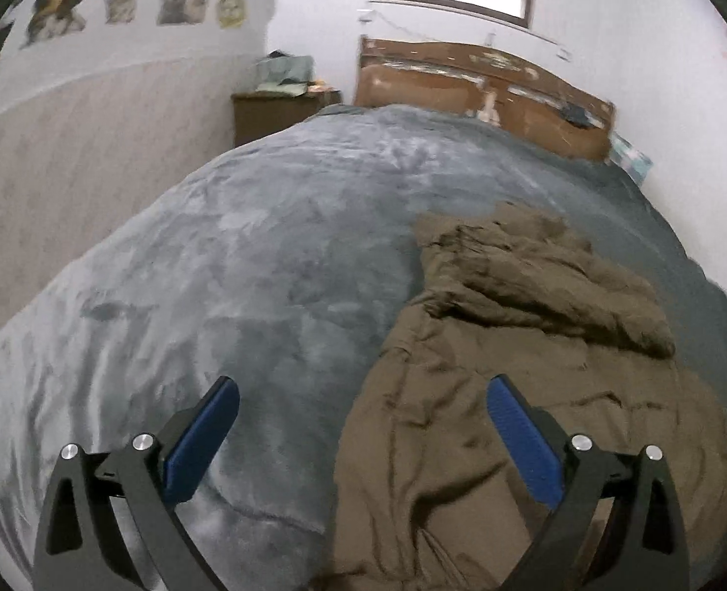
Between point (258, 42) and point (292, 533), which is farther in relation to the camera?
point (258, 42)

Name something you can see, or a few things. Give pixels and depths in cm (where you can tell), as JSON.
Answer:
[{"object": "grey-blue bed cover", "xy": [243, 276]}, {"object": "olive-brown padded coat", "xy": [447, 423]}, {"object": "nightstand", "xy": [277, 114], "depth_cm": 159.1}]

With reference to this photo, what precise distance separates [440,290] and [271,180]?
1.304 feet

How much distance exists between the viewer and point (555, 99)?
1.407m

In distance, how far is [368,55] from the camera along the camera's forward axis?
1.588 m

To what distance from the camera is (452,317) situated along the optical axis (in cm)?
30.6

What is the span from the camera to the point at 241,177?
534mm

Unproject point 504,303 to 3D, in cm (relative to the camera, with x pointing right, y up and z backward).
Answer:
(15.9, -0.9, -31.7)

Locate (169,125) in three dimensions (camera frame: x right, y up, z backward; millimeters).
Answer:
(-1065, 931, -1216)

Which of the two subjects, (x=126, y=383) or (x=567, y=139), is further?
(x=567, y=139)

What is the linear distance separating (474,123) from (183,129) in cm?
164.1

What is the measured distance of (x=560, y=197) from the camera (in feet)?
2.674

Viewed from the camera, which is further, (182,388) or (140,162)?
(140,162)

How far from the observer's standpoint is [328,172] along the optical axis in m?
0.599

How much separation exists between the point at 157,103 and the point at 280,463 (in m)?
1.750

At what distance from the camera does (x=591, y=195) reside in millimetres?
976

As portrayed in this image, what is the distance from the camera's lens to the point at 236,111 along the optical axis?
1637mm

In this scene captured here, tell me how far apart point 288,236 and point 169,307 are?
19.1 cm
